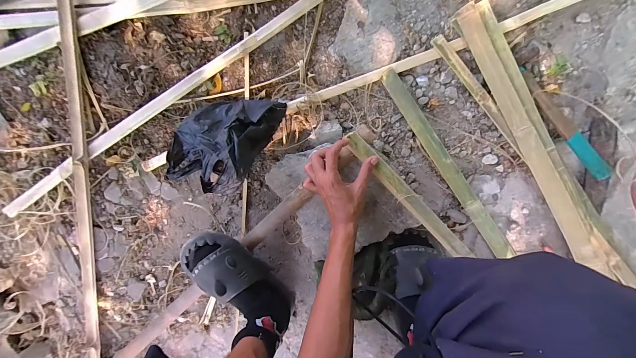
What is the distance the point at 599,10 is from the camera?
0.555 metres

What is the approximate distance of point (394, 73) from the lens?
0.560 meters

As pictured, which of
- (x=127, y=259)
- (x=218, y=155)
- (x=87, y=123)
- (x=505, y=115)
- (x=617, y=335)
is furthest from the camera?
(x=127, y=259)

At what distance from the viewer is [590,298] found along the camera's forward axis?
0.608 feet

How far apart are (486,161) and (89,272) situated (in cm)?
97.1

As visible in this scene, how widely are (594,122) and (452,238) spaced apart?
36.8 cm

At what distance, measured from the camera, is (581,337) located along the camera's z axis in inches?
6.55

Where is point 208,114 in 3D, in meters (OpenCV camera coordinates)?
(-0.230, -0.136, 0.578)

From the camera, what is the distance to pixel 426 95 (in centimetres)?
58.7

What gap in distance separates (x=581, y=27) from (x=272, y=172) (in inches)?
27.28

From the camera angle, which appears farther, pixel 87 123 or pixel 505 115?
pixel 87 123

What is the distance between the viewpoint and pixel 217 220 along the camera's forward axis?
670mm

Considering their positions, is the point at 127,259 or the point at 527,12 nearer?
the point at 527,12

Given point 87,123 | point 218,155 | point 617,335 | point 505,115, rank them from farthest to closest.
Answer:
1. point 87,123
2. point 505,115
3. point 218,155
4. point 617,335

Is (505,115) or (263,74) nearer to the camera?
(505,115)

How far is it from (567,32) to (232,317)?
0.988 m

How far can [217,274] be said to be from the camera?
1.757 ft

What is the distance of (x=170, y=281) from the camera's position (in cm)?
69.6

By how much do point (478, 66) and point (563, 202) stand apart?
309 mm

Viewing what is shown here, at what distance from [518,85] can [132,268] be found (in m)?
0.961

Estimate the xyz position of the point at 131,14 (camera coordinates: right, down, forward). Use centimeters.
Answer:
(-39.2, -34.7, 58.1)

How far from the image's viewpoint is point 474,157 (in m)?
0.601

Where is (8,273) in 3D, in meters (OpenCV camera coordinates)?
(-0.797, 0.243, 0.712)
